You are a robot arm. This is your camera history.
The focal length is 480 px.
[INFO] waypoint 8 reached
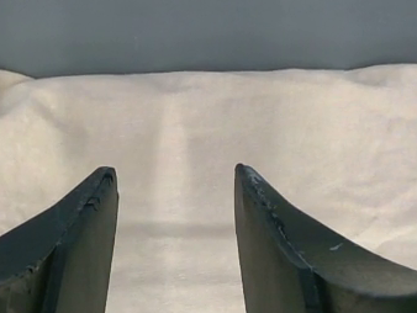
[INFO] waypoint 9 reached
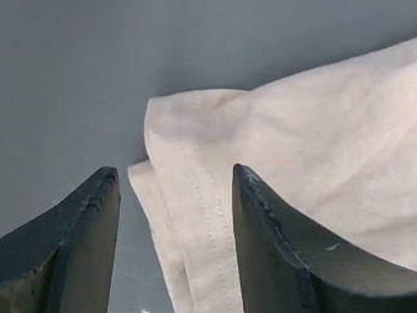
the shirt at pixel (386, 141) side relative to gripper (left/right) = right
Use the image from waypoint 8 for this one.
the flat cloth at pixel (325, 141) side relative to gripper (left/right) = right
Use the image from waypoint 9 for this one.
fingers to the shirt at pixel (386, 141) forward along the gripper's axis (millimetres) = 37
